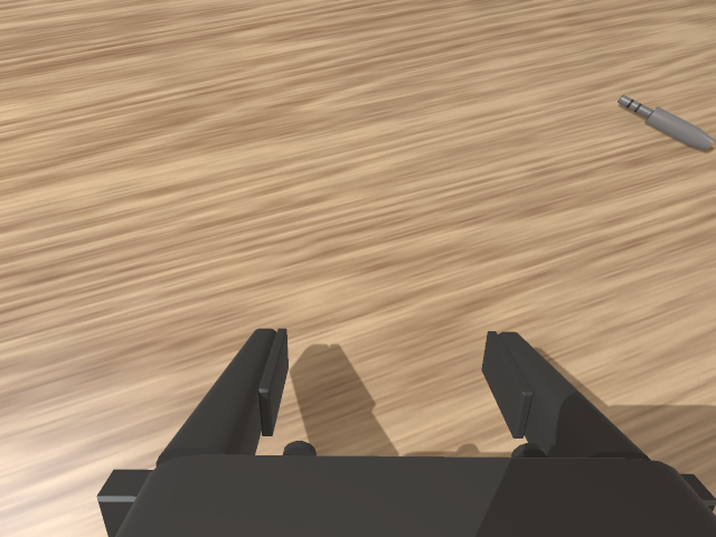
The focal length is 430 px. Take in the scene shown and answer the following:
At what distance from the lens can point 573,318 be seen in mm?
137

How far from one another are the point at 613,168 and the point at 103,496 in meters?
0.19

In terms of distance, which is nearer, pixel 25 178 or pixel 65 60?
pixel 25 178

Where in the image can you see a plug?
(670, 124)

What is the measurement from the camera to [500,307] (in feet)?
0.45

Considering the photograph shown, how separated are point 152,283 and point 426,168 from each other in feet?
0.34

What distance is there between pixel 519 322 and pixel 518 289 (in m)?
0.01

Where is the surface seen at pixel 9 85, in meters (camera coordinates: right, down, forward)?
(-0.141, -0.074, 0.173)

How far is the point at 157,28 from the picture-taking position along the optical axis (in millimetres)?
193

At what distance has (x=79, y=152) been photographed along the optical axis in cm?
15.9

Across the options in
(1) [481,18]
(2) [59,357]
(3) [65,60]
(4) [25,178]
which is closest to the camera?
(2) [59,357]

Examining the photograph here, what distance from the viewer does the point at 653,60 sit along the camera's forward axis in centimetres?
19.8

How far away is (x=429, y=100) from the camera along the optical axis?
18.0 cm

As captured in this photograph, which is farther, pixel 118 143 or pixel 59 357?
pixel 118 143

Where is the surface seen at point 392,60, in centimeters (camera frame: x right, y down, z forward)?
(1.5, -9.2, 19.0)

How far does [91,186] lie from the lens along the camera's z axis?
5.98 inches

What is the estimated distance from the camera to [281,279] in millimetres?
139

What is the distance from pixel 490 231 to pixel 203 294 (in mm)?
99
